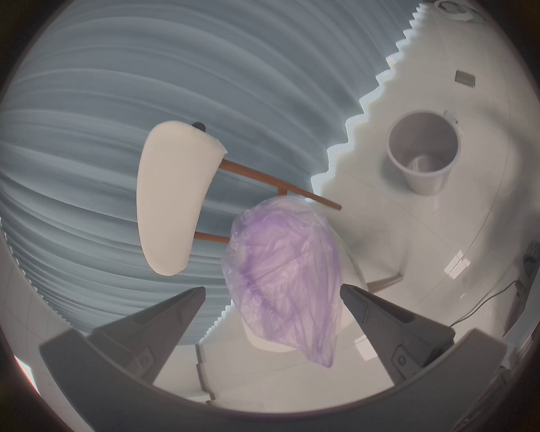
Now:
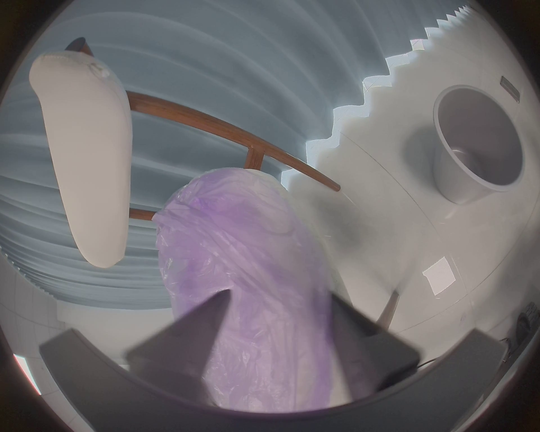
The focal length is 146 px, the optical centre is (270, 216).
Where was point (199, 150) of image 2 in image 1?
[236, 192]
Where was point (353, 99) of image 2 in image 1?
[340, 139]
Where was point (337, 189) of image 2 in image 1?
[339, 208]
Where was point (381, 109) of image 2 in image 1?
[362, 141]
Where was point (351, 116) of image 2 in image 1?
[341, 152]
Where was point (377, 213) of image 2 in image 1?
[371, 219]
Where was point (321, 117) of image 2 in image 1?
[318, 158]
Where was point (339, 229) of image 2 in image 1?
[346, 237]
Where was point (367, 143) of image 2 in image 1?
[355, 170]
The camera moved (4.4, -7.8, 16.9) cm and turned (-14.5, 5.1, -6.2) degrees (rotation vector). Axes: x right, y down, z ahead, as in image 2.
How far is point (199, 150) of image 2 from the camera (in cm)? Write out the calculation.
Match in image 1: (236, 192)
Lens distortion: too large to triangulate
Depth by eye ≈ 42.8 cm
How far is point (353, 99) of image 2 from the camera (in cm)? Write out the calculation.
Match in image 1: (340, 139)
Lens distortion: too large to triangulate
Depth by eye ≈ 39.5 cm
